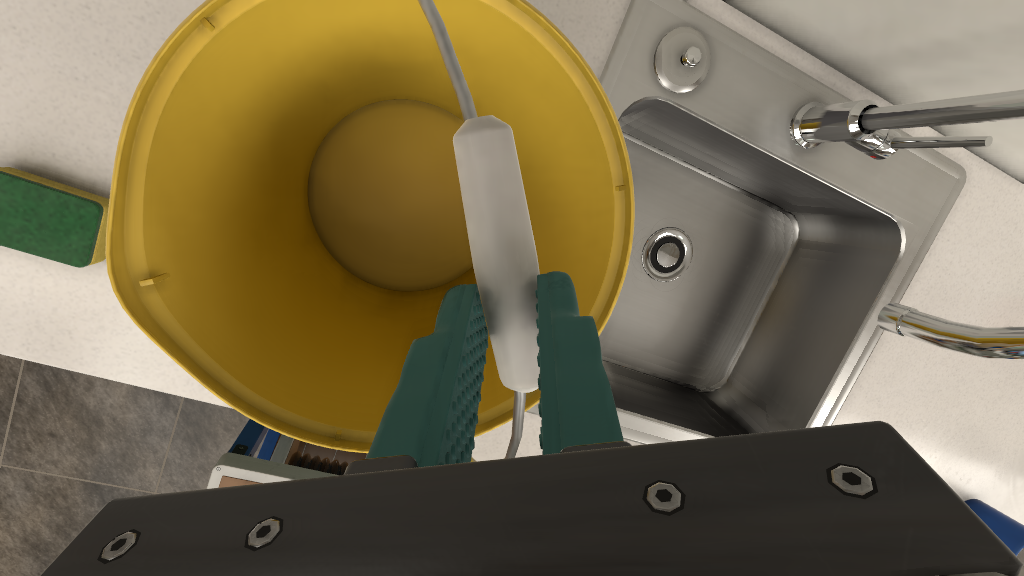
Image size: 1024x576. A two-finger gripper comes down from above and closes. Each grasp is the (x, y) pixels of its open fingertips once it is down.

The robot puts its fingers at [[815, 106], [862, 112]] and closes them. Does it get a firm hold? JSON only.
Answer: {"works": true}

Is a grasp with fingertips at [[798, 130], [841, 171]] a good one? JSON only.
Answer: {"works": false, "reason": "misses"}

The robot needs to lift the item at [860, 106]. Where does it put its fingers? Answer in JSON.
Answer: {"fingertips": [[832, 156], [846, 87]]}

